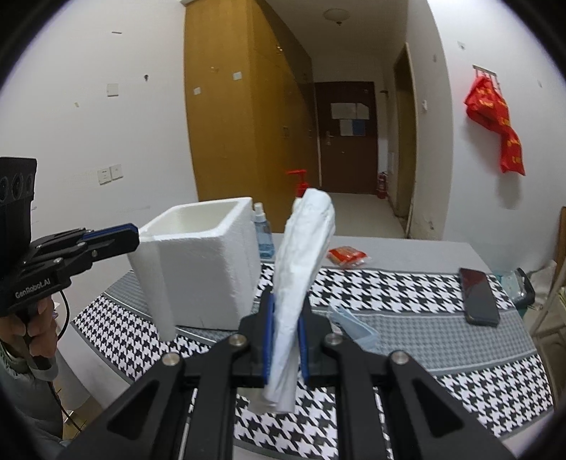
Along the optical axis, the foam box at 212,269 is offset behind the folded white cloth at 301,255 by 150 mm.
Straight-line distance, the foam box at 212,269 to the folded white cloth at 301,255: 183 mm.
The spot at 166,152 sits 1344 mm from the camera.
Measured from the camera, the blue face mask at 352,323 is 262 mm away.
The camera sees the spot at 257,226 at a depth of 491 mm.
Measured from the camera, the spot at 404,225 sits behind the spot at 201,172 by 742 mm.
